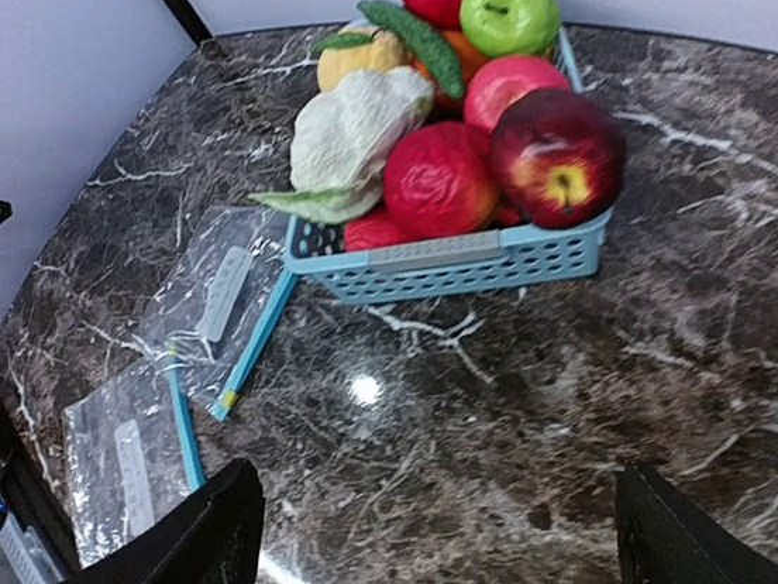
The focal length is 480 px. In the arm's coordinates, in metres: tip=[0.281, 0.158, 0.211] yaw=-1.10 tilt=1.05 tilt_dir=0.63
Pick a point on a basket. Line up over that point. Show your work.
Basket: pixel (461, 258)
Spot straight below the gripper: (533, 513)
Error right in the image ≈ -0.023 m
Error up in the image ≈ 0.140 m
Image right, in the arm's axes = (cos(yaw), sin(yaw)) = (cos(-1.10), sin(-1.10)) = (0.454, -0.891)
Image up, in the arm's axes = (-sin(yaw), cos(yaw)) = (0.891, 0.454)
Move = error right × image right + error up × image up = -0.023 × (0.454, -0.891) + 0.140 × (0.891, 0.454) = (0.114, 0.084) m
Goal = tip + move = (0.281, 0.158) + (0.114, 0.084) = (0.395, 0.242) m
Distance to move = √(0.114² + 0.084²) = 0.142 m
Lined up already (within 0.02 m)? 0.142 ≥ 0.02, so no
